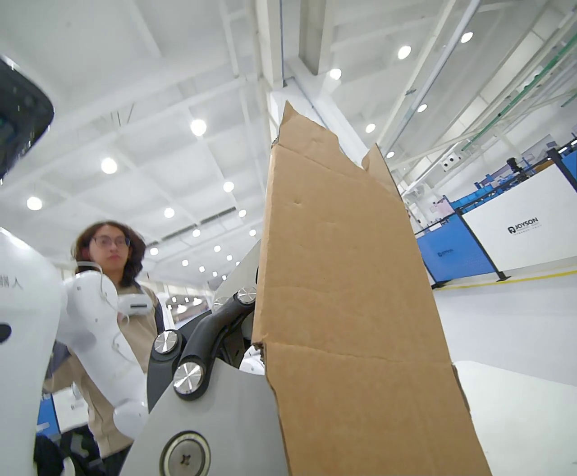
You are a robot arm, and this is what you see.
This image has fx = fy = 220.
> Verify: pixel (x=306, y=302) has smaller depth from the camera than pixel (x=212, y=79).
Yes.
> Determine the distance from pixel (x=212, y=79) to pixel (x=262, y=13). I need it in feet. Leave out the unit.
3.8
> how about pixel (x=163, y=146), is it farther than 7 ft from the camera
Yes.
> Please report the distance between the lens and pixel (x=142, y=63). I need it in feet. Leave out the unit.
9.0
> Tell me the distance between the camera and pixel (x=403, y=22). I need it in feet. Leave out the unit.
10.4
> Say which is nearer to the lens: pixel (x=262, y=13) or pixel (x=401, y=275).
pixel (x=401, y=275)
